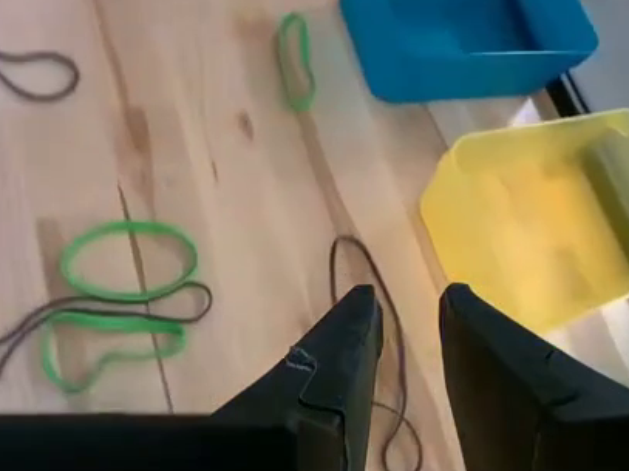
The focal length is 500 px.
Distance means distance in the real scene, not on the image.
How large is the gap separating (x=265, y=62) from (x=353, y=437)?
1.091 ft

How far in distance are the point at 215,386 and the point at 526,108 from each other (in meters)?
0.330

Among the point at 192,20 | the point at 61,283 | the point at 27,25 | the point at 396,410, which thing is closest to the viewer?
the point at 61,283

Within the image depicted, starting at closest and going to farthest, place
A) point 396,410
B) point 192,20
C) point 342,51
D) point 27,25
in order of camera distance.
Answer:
point 396,410 → point 27,25 → point 192,20 → point 342,51

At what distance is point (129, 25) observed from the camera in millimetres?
341

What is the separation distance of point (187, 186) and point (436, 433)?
21.2cm

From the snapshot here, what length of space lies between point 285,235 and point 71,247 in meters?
0.117

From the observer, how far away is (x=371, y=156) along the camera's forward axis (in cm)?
35.5

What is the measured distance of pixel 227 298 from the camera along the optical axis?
0.296 metres

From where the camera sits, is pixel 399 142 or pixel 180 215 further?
pixel 399 142

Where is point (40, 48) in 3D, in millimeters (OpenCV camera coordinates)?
(-165, -114, 320)

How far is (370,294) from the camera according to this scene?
0.099 m

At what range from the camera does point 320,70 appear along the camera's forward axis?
0.370 meters

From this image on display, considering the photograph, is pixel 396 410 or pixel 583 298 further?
pixel 583 298

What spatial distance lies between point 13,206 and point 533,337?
11.28 inches

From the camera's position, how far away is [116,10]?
13.49 inches

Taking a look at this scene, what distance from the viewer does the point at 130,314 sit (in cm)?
27.9

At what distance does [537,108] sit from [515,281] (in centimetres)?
16.6

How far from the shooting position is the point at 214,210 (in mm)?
312

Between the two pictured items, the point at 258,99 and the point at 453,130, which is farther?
the point at 453,130

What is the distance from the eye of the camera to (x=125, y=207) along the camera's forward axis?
0.299 m

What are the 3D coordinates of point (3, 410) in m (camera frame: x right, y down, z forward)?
(-0.144, 0.082, 0.252)

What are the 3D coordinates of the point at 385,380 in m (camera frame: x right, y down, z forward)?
(0.043, 0.087, 0.302)
